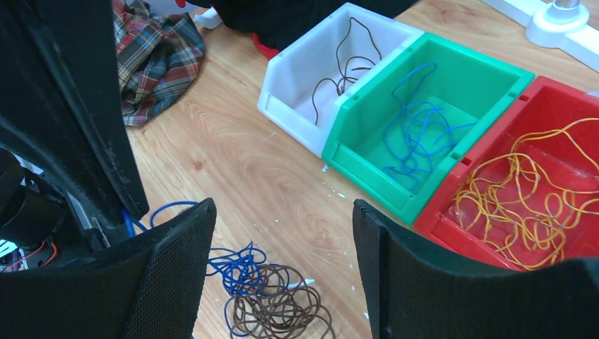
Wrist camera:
To reach the white bin @ (304, 63), the hand has to go right.
The axial distance from the jaws to the white bin @ (304, 63) is 280 mm.
